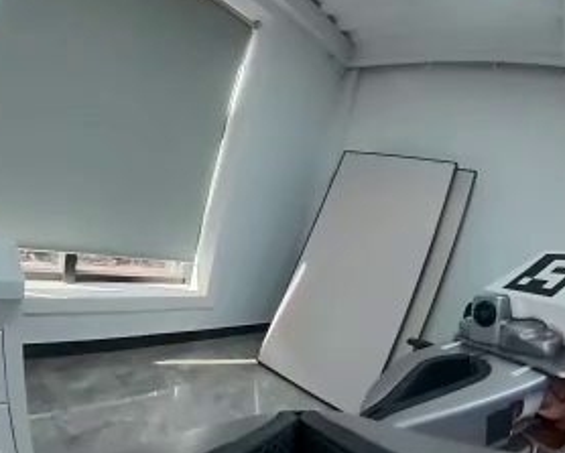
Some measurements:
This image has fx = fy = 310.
Does the spot at pixel (210,94) lie beyond 1 m of the camera?
Options: Yes | No
Yes
What distance separates the spot at pixel (216,319) from the camera?
Options: 1.2 m | 10.1 m | 5.0 m | 2.5 m
2.5 m
How far does the spot at pixel (200,7) lie from the point of view of this shot?
Options: 0.9 m | 2.1 m | 1.4 m
2.1 m
